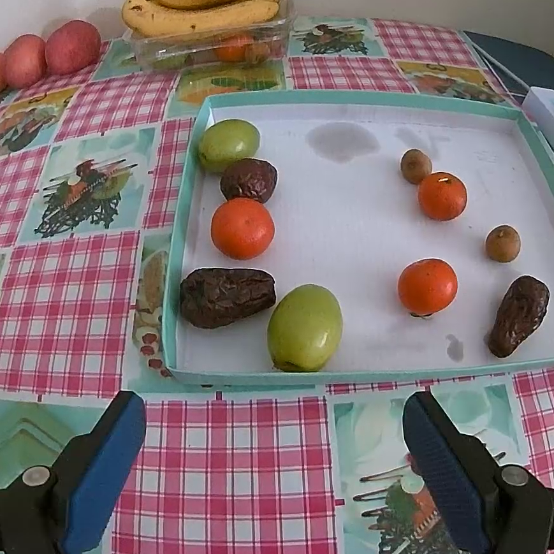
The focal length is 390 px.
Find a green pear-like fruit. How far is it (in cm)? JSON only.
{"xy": [303, 331], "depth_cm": 19.6}
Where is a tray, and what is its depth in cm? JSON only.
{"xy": [349, 224], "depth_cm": 26.3}
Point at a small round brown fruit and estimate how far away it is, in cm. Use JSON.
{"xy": [502, 241], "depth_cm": 22.9}
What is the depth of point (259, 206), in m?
0.238
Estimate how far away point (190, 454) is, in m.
0.202
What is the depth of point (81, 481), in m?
0.068
